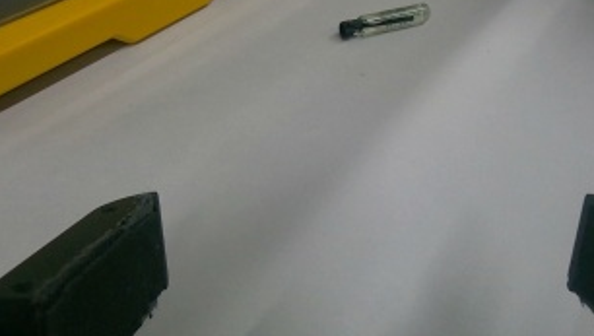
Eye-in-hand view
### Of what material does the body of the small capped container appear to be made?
Clear glass or plastic.

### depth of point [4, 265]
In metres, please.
0.141 metres

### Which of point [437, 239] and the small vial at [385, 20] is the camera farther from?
the small vial at [385, 20]

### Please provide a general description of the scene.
The photo shows a plain pale surface with a small transparent vial with a dark cap lying on its side near the top. Part of a yellow object is visible in the upper left corner. Two dark gripper fingers extend into view from the lower left and the right edge.

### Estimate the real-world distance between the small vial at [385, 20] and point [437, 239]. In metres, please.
0.124 metres

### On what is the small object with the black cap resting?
On a plain white surface.

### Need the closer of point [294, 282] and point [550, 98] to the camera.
point [294, 282]

